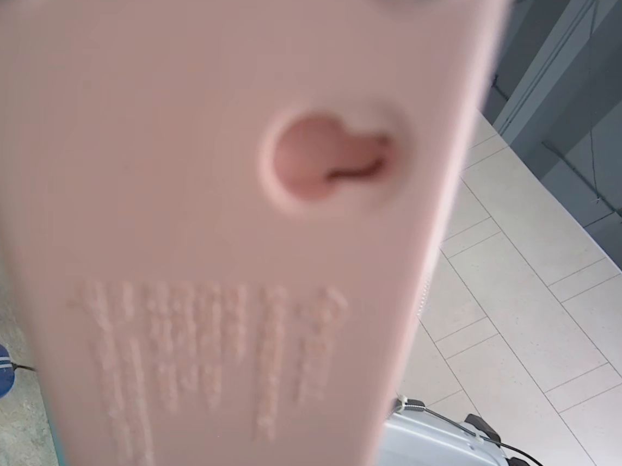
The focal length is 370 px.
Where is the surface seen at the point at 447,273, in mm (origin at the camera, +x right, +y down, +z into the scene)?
(285, 89, 898)

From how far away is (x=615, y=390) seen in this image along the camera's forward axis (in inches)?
32.22

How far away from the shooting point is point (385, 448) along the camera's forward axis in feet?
1.13

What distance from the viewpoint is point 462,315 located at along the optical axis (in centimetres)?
86.5

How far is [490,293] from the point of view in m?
0.88

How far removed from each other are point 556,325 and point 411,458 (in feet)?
2.10

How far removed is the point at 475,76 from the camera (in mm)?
46

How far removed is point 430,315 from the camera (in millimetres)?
865

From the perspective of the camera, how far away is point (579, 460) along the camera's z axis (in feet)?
2.54

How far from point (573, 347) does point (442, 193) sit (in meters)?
0.95

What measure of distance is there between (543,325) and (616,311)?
130mm

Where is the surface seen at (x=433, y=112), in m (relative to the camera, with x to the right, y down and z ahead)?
(0.013, -0.012, 0.045)

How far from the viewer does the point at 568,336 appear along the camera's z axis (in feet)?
2.79

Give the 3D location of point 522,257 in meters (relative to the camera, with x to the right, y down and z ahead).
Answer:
(0.430, 0.055, 0.908)

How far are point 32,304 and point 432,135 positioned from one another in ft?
0.17

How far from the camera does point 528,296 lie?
878 millimetres
